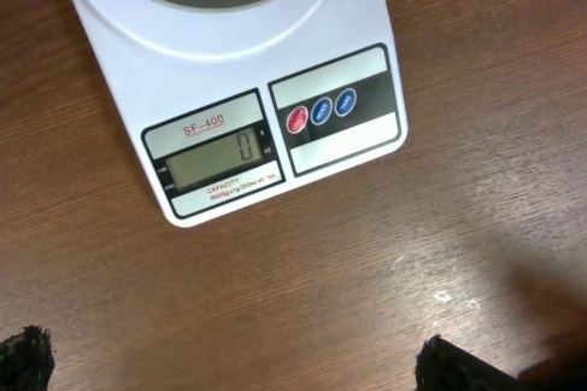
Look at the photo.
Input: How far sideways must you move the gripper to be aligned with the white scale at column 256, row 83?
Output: About 0.8cm right.
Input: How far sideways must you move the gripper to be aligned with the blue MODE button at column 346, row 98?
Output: About 5.9cm right.
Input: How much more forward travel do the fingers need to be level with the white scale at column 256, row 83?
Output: 15.0cm forward.
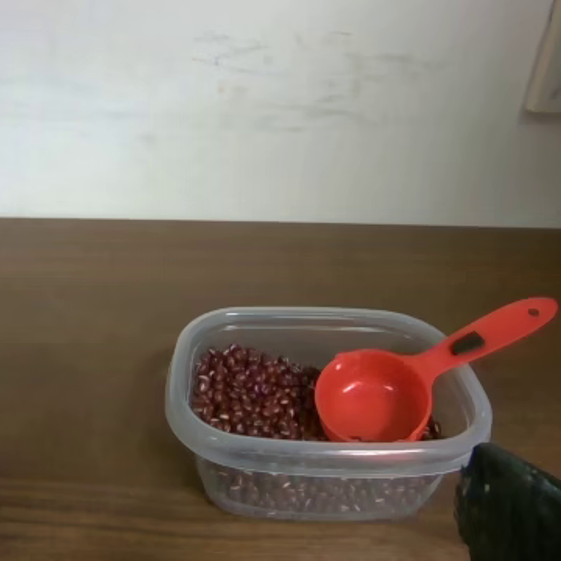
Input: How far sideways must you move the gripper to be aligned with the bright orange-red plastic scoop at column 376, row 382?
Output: About 8.5cm right.
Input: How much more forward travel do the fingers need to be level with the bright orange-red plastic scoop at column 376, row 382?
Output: 16.6cm forward.
